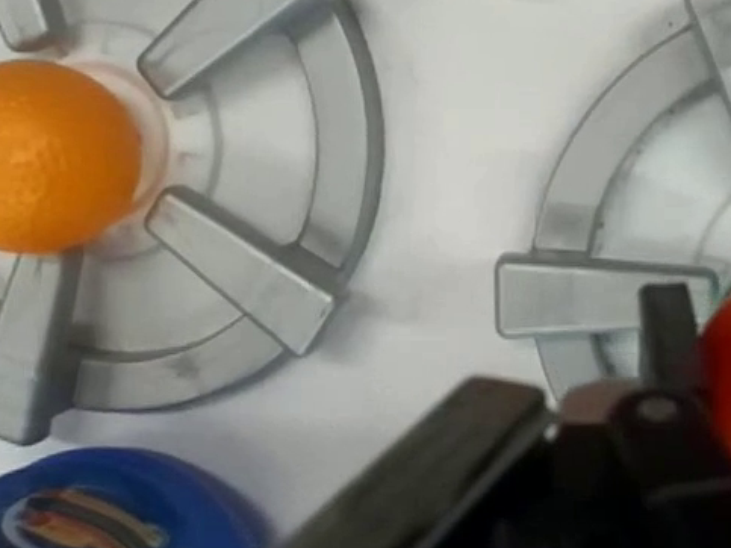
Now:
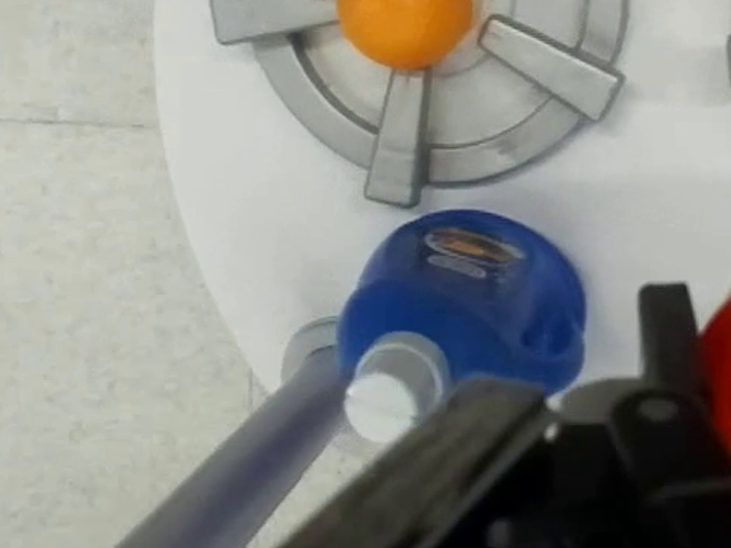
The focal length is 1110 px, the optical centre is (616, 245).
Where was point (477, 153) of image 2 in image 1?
[148, 372]
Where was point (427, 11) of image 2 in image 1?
[39, 179]
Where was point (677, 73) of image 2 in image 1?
[441, 289]
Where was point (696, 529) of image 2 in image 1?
on the gripper
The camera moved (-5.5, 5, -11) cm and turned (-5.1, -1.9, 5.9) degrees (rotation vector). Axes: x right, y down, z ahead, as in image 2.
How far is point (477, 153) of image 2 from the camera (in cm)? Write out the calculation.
Match in image 1: (148, 372)
Lens distortion: small
With the camera's turn undone = (148, 372) rotated by (5.1, 1.9, -5.9) degrees = (204, 316)
Shift in x = 204 - 477 = -273 px
Pixels from centre = 204 - 616 = -412 px
Depth = (focal length · move right - pixels from centre · move ahead) / shift = (1110 · (-5.5) - (-412) · (-11)) / (-273) = (-6105 - 4532) / (-273) = -10637 / (-273) = 39.0 cm
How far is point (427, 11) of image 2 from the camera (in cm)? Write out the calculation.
Match in image 1: (39, 179)
Lens distortion: small
With the camera's turn undone = (39, 179) rotated by (5.1, 1.9, -5.9) degrees = (72, 139)
Shift in x = 72 - 427 = -355 px
Pixels from centre = 72 - 616 = -544 px
Depth = (focal length · move right - pixels from centre · move ahead) / shift = (1110 · (-5.5) - (-544) · (-11)) / (-355) = (-6105 - 5984) / (-355) = -12089 / (-355) = 34.1 cm
